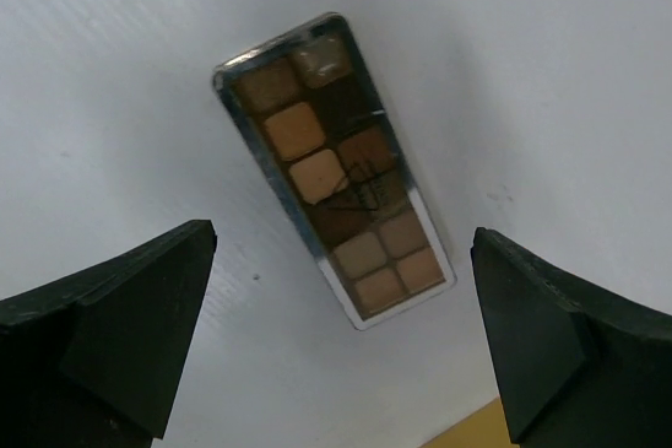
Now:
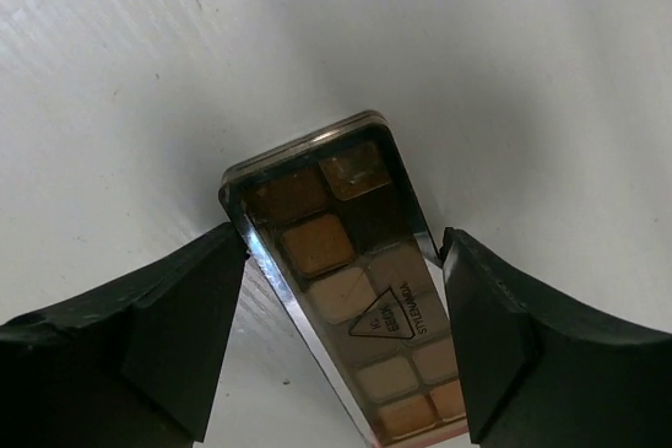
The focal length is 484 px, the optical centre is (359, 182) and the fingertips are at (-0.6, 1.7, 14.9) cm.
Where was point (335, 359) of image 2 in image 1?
[316, 238]
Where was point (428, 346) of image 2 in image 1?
[393, 221]
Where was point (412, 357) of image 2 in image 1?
[379, 232]
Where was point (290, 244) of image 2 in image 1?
[271, 131]
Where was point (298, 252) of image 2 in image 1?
[279, 137]
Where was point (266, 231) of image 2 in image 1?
[252, 118]
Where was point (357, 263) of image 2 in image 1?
[328, 145]
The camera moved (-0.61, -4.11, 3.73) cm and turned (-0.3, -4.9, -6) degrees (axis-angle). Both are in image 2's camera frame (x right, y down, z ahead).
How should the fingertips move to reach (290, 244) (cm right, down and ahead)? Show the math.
Same point in image 1: (271, 131)
Lens distortion: small
With the camera's turn undone = (271, 131) rotated by (0.3, 4.9, 6) degrees = (319, 122)
Disparity in y = 122 - 244 = -122 px
Pixels from centre = 122 - 182 = -60 px
Depth = (focal length * move down - pixels from centre * move ahead) / disparity = (484 * (-4.11) - (-60) * 3.73) / (-122) = (-1989.24 - (-223.8)) / (-122) = -1765.44 / (-122) = 14.5 cm
Right of the camera = (x - centre x) * depth / focal length = (290 - 359) * 14.5 / 484 = -2.1 cm
Down from the camera = (y - centre y) * depth / focal length = (244 - 182) * 14.5 / 484 = 1.9 cm
Offset = (right, down, depth) - fingertips = (-2.1, 1.9, 14.5) - (-0.6, 1.7, 14.9) = (-1.5, 0.2, -0.4) cm
Is that point where the fingertips would close? yes
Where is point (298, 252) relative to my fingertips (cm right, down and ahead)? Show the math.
Same point in image 1: (279, 137)
Lens distortion: small
With the camera's turn undone = (279, 137) rotated by (0.3, 4.9, 6) degrees = (326, 129)
Disparity in y = 129 - 252 = -123 px
Pixels from centre = 129 - 182 = -53 px
Depth = (focal length * move down - pixels from centre * move ahead) / disparity = (484 * (-4.11) - (-53) * 3.73) / (-123) = (-1989.24 - (-197.69)) / (-123) = -1791.55 / (-123) = 14.6 cm
Right of the camera = (x - centre x) * depth / focal length = (298 - 359) * 14.6 / 484 = -1.8 cm
Down from the camera = (y - centre y) * depth / focal length = (252 - 182) * 14.6 / 484 = 2.1 cm
Offset = (right, down, depth) - fingertips = (-1.8, 2.1, 14.6) - (-0.6, 1.7, 14.9) = (-1.2, 0.4, -0.3) cm
Is that point where the fingertips would close? yes
